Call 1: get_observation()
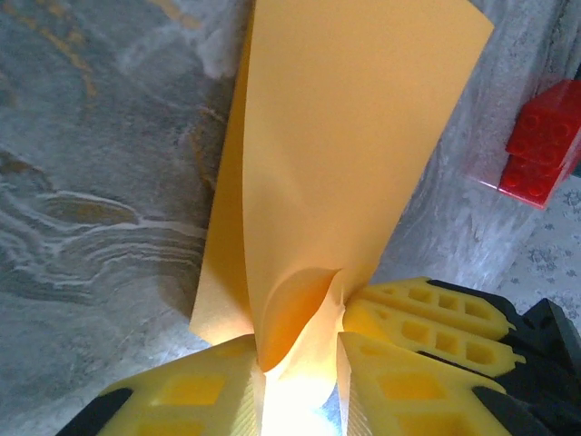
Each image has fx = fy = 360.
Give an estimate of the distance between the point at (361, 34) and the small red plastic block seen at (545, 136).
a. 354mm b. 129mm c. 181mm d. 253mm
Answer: c
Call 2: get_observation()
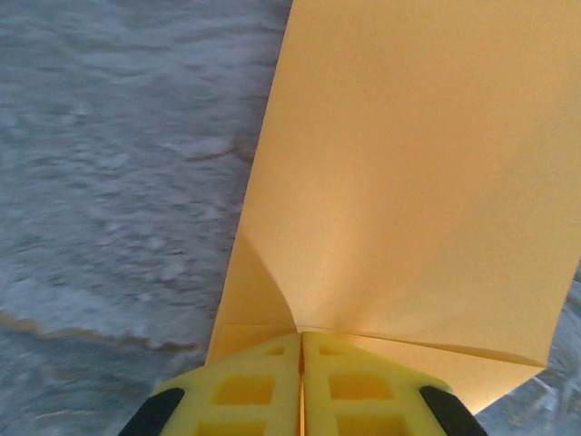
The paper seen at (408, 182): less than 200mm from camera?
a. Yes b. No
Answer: a
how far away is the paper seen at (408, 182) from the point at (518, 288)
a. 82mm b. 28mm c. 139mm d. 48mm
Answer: d
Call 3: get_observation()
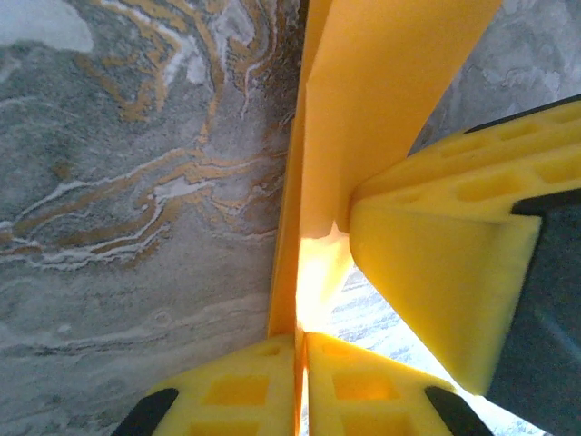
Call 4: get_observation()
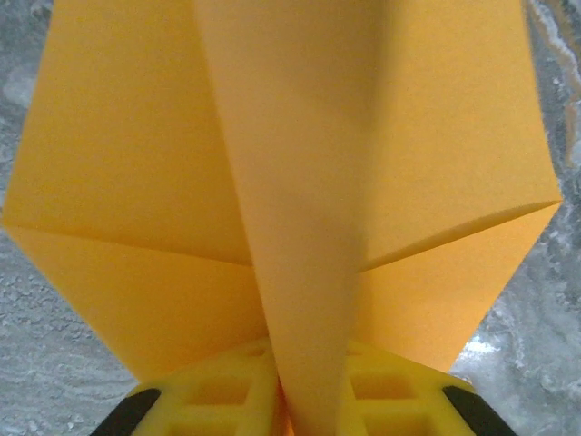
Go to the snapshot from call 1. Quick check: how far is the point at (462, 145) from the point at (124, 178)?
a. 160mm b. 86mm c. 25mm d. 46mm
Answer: a
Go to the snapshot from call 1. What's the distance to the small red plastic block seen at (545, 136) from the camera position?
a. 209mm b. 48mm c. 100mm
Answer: a
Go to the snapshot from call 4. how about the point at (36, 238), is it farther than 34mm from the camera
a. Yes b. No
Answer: a
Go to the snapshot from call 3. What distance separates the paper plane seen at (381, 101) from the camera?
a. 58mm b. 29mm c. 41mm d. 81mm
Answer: d
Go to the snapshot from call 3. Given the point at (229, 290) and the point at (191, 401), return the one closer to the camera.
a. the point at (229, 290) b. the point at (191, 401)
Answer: b
